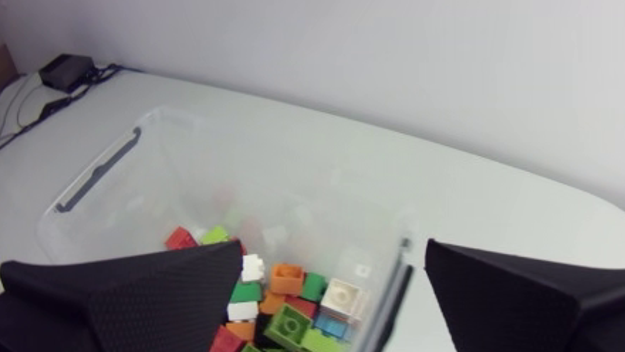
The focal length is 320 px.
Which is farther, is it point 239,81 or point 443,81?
point 239,81

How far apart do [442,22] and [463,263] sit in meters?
0.40

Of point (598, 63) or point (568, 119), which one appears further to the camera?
point (568, 119)

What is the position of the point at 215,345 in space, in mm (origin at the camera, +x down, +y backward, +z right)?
(158, -263, -93)

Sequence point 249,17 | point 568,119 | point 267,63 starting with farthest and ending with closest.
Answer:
point 267,63 > point 249,17 > point 568,119

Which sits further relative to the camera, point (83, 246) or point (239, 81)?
point (239, 81)

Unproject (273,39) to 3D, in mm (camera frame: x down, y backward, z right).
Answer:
(-235, -519, -70)

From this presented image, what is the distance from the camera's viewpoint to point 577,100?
35.1 centimetres

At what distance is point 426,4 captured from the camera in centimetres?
37.1

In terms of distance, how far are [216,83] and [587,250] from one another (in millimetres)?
763

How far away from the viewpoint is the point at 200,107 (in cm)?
60.7

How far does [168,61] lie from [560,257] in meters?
0.85

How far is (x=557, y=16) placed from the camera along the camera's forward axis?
0.29 metres

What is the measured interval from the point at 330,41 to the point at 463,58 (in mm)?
208

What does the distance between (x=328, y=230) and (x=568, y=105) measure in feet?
1.34

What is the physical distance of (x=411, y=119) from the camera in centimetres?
52.6

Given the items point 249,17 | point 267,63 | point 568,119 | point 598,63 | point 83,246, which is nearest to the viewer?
point 83,246

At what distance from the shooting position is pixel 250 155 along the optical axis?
0.27m

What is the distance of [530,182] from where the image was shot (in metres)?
0.45

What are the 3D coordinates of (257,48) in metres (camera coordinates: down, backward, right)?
(-0.229, -0.549, -0.102)

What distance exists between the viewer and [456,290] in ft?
0.27

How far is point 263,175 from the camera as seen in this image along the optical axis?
282 mm

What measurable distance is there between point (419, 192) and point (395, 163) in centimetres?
6.5
